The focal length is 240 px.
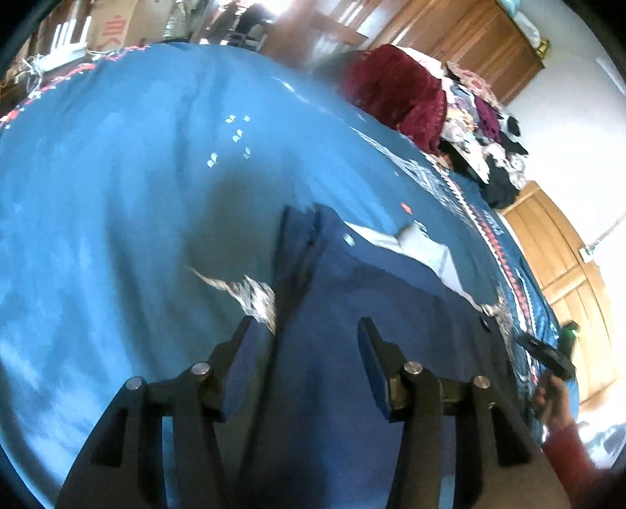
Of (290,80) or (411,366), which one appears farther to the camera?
(290,80)

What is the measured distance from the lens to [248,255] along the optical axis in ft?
0.633

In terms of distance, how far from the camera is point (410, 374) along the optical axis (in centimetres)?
7.0

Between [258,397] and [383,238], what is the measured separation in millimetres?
265

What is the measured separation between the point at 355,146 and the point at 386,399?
1.728 ft

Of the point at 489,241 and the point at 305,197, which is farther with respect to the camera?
the point at 489,241

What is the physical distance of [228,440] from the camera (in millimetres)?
109

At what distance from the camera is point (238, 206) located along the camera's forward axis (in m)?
0.215

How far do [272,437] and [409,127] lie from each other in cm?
139.6

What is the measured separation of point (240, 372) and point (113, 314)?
0.094 meters

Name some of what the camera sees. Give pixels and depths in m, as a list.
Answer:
- blue bedspread (117, 188): 0.138 m
- dark navy garment (352, 297): 0.214 m

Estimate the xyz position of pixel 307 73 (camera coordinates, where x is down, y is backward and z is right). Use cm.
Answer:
(-108.1, -109.2, -2.2)

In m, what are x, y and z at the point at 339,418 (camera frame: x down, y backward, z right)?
(0.107, -0.138, 0.019)

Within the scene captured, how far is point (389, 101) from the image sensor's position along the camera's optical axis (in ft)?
3.434

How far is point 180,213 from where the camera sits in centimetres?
17.2

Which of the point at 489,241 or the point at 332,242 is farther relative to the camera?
the point at 489,241

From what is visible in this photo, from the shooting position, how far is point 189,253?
16.2cm

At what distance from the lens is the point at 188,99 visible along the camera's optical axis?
0.241 m
